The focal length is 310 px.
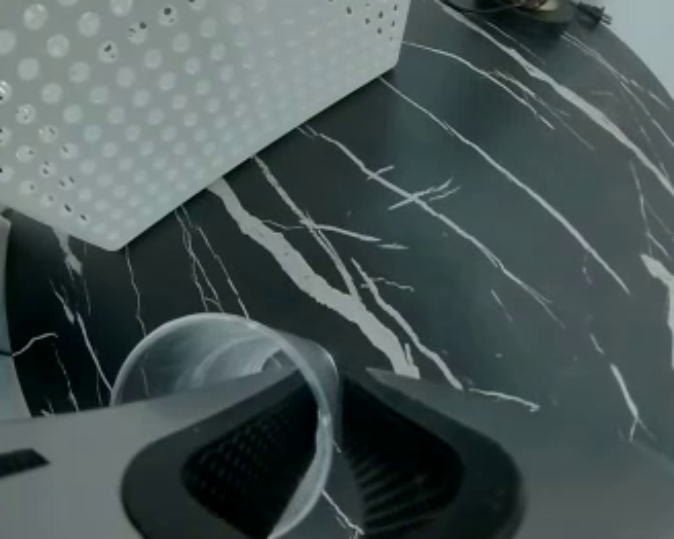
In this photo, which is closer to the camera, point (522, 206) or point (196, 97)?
point (196, 97)

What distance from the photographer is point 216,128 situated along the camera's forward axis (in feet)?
0.595

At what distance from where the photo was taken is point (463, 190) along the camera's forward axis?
223mm

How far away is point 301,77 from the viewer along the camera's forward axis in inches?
7.46

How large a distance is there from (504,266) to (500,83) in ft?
0.614

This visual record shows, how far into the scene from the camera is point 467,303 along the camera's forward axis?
0.664ft

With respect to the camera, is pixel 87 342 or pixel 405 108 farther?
pixel 405 108

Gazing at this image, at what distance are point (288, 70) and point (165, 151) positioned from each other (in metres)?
0.096

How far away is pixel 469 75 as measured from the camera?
25.3 centimetres

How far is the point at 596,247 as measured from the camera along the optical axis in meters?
0.206

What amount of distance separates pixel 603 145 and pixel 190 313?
38.6 centimetres

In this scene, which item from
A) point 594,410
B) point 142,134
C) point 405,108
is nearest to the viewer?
point 142,134

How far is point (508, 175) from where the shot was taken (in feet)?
0.735

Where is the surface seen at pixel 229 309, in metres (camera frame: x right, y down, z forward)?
(-0.073, 0.028, 0.208)

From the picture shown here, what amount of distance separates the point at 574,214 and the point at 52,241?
0.450 metres

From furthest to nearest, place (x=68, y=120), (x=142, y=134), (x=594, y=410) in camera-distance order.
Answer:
(x=594, y=410) → (x=142, y=134) → (x=68, y=120)

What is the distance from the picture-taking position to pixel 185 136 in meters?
0.170

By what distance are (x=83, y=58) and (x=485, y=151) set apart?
0.893ft

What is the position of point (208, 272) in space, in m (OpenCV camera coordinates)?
(-0.092, 0.004, 0.215)

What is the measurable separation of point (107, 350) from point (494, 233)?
29.7 cm

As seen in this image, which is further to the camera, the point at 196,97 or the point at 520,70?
the point at 520,70

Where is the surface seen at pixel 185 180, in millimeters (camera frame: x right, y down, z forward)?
(-109, -62, 204)

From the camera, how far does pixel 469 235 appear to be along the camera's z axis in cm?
21.4
